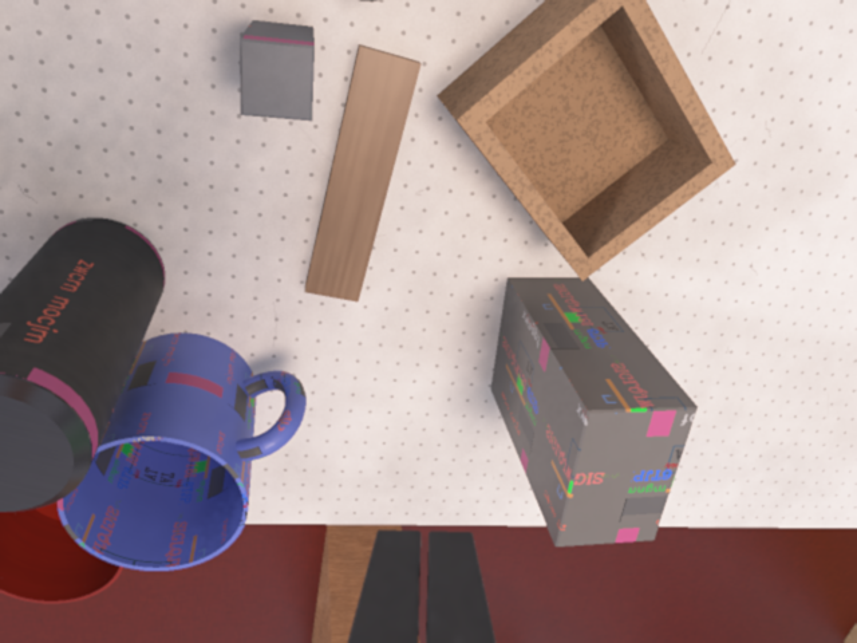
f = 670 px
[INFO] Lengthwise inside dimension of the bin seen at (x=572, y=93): 3.1in
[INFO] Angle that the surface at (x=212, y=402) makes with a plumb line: 1°
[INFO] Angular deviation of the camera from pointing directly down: 30°
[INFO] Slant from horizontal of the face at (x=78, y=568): 88°
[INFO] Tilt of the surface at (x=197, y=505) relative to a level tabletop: 89°
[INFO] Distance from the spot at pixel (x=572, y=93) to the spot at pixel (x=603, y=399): 5.5in
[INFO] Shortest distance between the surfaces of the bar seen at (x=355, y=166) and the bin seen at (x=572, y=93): 0.5in
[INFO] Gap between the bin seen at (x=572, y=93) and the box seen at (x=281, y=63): 2.2in
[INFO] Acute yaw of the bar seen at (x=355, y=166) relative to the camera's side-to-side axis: 74°
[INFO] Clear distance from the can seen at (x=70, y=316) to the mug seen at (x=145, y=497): 0.5in
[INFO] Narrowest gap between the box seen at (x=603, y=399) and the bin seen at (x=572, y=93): 0.8in
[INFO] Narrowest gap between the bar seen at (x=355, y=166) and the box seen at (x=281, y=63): 0.6in
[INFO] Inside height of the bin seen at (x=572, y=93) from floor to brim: 1.6in
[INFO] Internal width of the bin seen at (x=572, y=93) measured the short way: 2.5in
